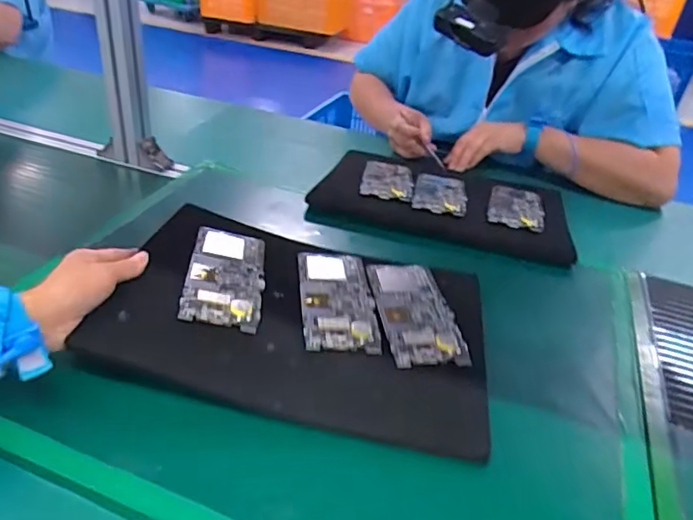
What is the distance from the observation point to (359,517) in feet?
1.242

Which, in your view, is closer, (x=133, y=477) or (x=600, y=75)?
(x=133, y=477)

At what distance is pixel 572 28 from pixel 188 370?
81.8cm

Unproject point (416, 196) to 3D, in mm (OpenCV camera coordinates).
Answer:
(95, -86, 756)

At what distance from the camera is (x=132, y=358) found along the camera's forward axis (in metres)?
0.439

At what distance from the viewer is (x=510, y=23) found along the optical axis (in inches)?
31.33

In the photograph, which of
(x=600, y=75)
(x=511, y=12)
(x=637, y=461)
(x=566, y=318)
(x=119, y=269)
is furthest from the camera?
(x=600, y=75)

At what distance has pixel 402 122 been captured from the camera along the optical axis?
2.977 ft

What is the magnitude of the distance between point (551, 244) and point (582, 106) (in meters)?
0.348

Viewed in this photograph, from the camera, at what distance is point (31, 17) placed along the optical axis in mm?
1330

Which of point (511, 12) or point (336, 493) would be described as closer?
point (336, 493)

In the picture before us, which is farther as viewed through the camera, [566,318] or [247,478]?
[566,318]

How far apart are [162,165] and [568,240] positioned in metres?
0.575

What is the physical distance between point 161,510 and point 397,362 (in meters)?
0.221

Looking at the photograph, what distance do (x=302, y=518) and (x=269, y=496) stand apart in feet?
0.095

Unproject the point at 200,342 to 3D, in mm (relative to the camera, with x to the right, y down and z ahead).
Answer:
(-124, 70, 466)

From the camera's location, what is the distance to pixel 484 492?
1.335 ft

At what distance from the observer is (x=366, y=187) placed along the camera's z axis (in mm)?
774

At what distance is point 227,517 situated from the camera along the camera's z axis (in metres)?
0.381

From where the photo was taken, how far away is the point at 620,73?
892 mm

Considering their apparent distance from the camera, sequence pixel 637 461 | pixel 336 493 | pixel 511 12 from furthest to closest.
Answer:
1. pixel 511 12
2. pixel 637 461
3. pixel 336 493

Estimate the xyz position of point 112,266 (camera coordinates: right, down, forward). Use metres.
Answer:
(-0.209, 0.006, 0.488)

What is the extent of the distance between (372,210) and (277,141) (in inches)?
16.45
